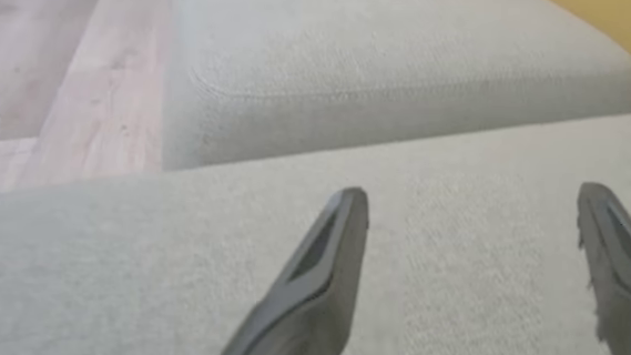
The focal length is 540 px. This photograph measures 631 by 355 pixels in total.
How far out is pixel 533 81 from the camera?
56.7 cm

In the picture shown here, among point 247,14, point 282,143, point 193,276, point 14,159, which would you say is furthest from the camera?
point 14,159

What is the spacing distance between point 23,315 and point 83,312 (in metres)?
0.02

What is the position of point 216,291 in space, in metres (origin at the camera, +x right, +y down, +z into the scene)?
(-0.040, 0.048, 0.253)

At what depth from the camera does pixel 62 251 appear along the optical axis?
0.950 ft

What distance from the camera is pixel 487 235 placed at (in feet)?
0.87

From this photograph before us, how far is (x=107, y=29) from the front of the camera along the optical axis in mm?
1685

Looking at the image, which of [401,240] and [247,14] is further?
[247,14]

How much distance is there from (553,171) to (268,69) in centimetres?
32.1

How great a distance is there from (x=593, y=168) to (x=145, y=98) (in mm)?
1134

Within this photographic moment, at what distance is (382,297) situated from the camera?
0.24 m

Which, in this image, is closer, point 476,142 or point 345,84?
point 476,142

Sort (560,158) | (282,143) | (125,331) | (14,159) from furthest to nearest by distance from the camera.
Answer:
(14,159) > (282,143) > (560,158) > (125,331)

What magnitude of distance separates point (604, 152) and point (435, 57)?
27.0cm

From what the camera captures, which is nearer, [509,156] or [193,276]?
[193,276]

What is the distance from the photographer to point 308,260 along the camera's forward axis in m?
0.09

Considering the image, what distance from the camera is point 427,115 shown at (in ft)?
1.81

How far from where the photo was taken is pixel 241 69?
562 millimetres

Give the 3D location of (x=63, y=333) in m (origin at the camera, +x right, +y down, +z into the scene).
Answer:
(-0.094, 0.060, 0.241)

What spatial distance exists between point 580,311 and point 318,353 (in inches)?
7.02

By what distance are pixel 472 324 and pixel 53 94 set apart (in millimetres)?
1286

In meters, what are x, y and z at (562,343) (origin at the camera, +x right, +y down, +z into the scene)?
(0.098, 0.068, 0.204)

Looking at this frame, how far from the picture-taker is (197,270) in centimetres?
26.7
